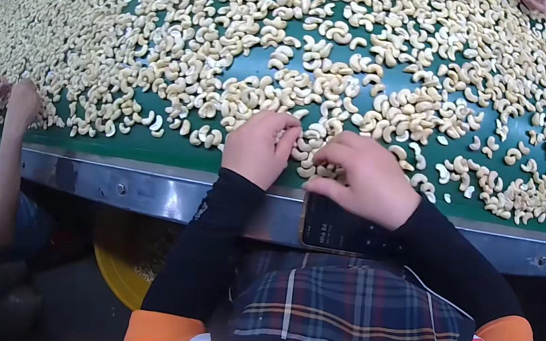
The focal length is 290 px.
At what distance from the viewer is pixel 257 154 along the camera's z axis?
0.313 meters

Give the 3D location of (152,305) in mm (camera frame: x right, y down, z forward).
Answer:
(-152, 155, 296)

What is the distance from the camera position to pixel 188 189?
15.08 inches

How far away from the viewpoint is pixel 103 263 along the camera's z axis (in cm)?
81.3

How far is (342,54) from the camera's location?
0.371m

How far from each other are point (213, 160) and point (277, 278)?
0.713ft

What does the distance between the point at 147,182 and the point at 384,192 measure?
31.7 centimetres

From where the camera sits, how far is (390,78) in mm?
362

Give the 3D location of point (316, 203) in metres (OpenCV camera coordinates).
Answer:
(0.052, 0.039, 0.339)

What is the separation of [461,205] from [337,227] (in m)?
0.192

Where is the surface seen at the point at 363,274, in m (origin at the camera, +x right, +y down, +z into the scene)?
(0.074, 0.087, 0.221)

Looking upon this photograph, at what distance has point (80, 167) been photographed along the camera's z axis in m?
0.419

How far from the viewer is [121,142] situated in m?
0.423

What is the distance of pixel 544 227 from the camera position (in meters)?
0.309

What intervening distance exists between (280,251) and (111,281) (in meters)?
0.760

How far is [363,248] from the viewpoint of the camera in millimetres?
333
